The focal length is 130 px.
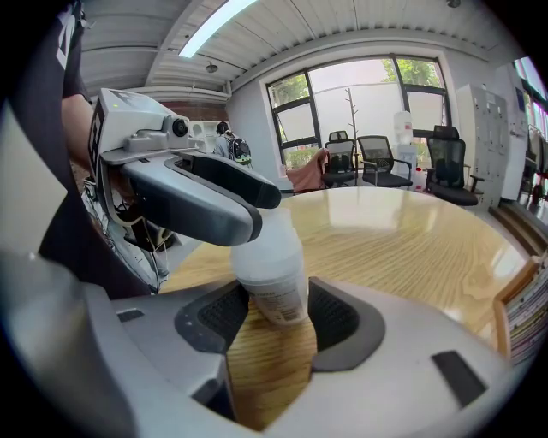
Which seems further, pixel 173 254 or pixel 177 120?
pixel 173 254

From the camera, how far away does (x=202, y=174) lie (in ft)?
0.361

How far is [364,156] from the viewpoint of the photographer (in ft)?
4.723

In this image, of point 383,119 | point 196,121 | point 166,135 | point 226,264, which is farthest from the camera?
point 196,121

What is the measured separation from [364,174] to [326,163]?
0.829m

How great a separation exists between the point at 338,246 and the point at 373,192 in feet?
0.782

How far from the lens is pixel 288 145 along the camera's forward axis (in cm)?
280.6

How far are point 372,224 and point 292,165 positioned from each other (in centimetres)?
306.0

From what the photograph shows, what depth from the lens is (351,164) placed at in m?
1.979

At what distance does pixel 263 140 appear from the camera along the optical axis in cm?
274.1

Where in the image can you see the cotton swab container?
(281,305)

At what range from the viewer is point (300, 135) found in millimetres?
2564

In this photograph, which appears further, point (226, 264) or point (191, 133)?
point (191, 133)

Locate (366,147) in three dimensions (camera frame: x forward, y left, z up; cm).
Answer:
(143.2, -120.4, 90.9)

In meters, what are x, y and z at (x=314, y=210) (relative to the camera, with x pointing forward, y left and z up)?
(0.282, -0.084, 0.008)

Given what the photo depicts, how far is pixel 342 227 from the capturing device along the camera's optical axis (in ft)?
0.696

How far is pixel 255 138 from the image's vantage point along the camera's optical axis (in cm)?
279.7

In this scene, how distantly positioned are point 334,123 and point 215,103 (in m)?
2.836
